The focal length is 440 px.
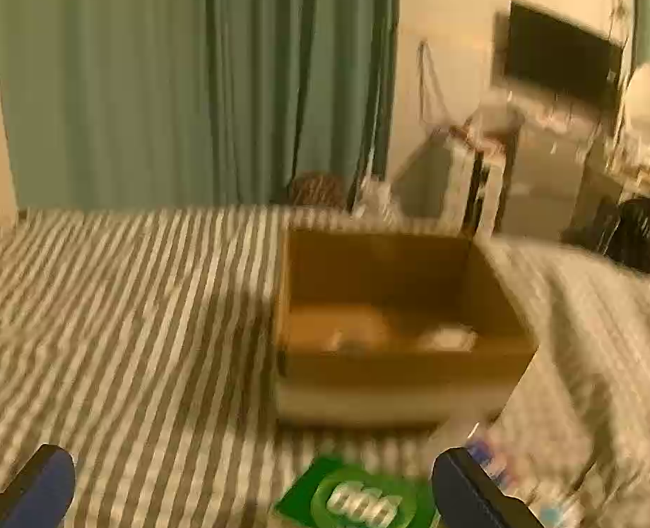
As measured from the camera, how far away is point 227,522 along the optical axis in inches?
10.53

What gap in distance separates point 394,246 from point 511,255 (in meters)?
0.282

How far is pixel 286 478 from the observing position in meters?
0.318

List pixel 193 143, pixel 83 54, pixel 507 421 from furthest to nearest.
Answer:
pixel 193 143 → pixel 83 54 → pixel 507 421

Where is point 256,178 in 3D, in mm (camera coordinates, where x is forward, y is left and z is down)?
(2378, 368, -478)

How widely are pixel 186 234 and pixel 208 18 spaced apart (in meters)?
1.779

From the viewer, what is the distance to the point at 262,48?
2027 millimetres

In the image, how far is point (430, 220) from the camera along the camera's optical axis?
2.068 m

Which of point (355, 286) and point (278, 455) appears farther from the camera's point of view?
point (355, 286)

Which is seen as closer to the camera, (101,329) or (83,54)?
(101,329)

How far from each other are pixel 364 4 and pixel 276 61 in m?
0.561

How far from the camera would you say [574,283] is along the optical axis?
0.573 metres

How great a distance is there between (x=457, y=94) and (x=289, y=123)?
897 millimetres

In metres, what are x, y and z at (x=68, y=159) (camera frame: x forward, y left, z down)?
(0.928, 0.619, -0.282)

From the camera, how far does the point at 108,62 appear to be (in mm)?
1028

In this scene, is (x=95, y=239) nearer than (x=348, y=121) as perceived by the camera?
Yes

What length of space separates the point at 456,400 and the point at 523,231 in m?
1.833

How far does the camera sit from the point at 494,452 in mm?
300

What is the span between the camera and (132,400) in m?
0.348

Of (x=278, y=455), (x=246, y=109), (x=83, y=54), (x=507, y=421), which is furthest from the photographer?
(x=246, y=109)

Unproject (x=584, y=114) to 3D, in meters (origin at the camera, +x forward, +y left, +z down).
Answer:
(2.020, -1.469, -0.869)

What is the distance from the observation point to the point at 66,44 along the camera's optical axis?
2.703ft

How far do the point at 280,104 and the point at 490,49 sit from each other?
115.8 cm
